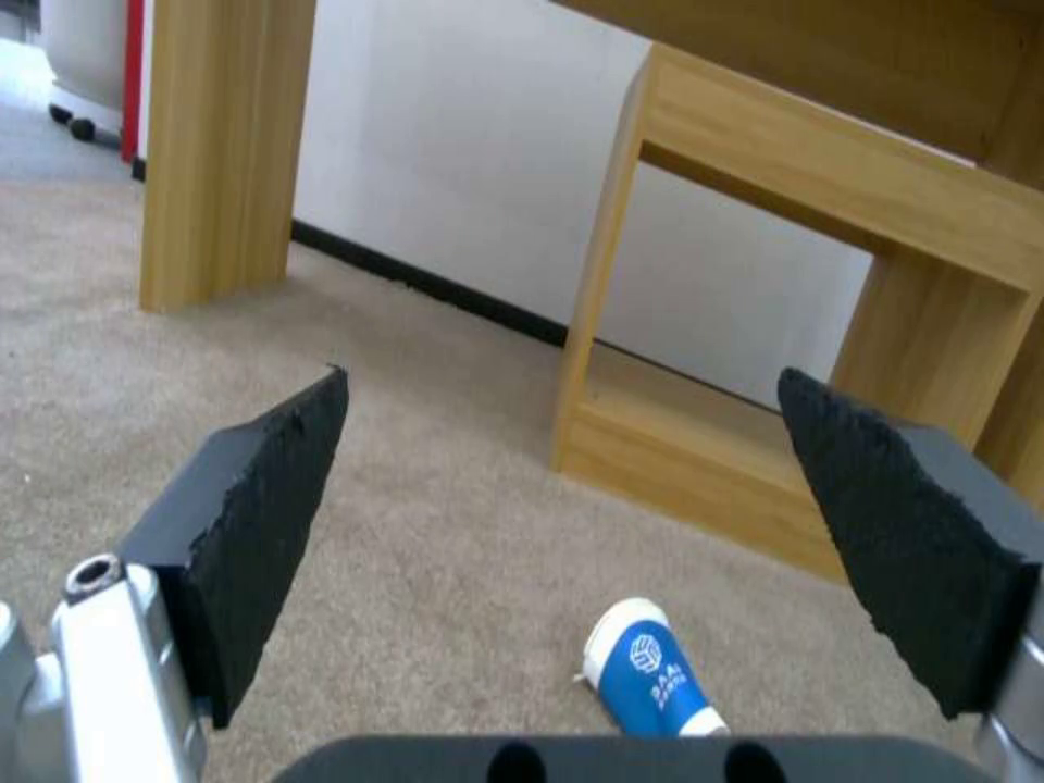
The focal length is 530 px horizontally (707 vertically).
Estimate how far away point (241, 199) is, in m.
1.03
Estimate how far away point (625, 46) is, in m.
1.32
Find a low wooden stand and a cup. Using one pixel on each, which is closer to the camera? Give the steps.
Low wooden stand: at (783, 325), depth ≈ 140.4 cm
Cup: at (647, 668), depth ≈ 46.7 cm
Comparison: 46.7 < 140.4
Answer: cup
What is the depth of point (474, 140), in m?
1.41
